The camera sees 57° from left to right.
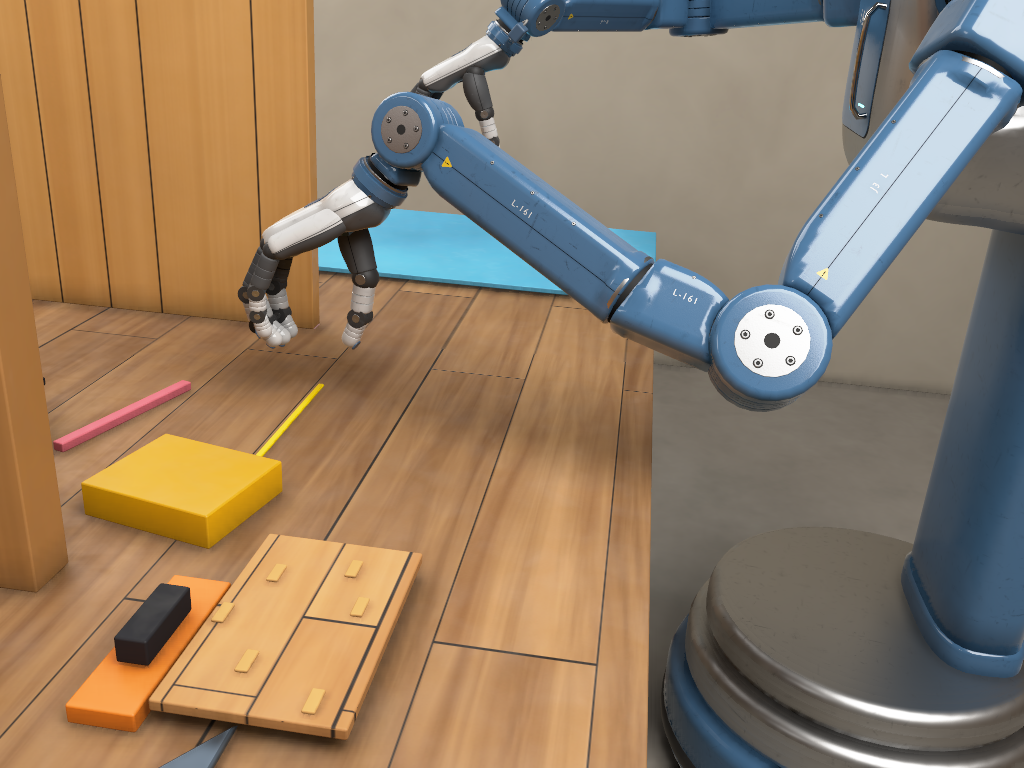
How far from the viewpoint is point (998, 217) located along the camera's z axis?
114.5 centimetres

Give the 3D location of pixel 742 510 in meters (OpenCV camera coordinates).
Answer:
(0.583, 0.320, 2.408)

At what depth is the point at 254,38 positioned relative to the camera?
1.260 metres

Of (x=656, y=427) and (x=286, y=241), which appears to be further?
(x=656, y=427)

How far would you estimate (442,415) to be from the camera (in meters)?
1.153

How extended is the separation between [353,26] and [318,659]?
9.004 ft

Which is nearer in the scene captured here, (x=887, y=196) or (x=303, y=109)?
(x=887, y=196)

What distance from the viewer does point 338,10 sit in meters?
3.044

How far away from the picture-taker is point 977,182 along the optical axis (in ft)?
3.662

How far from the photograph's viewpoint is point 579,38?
9.753 ft

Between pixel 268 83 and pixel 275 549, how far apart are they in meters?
0.723

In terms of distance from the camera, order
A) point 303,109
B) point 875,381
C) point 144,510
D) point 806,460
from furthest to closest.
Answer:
point 875,381 → point 806,460 → point 303,109 → point 144,510

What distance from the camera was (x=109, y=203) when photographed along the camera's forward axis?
54.22 inches

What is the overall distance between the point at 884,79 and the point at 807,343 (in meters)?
0.451

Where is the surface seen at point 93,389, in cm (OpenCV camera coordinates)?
(-51.1, 0.7, 116.2)

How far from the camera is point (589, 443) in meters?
1.105

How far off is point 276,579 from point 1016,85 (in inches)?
31.96

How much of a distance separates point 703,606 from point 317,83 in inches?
89.08

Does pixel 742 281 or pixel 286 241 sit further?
pixel 742 281

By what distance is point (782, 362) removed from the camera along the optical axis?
2.905 ft

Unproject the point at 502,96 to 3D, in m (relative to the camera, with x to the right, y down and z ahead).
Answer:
(-0.031, -0.927, 3.071)

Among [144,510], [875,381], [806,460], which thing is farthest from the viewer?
[875,381]

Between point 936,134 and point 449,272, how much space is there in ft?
3.050
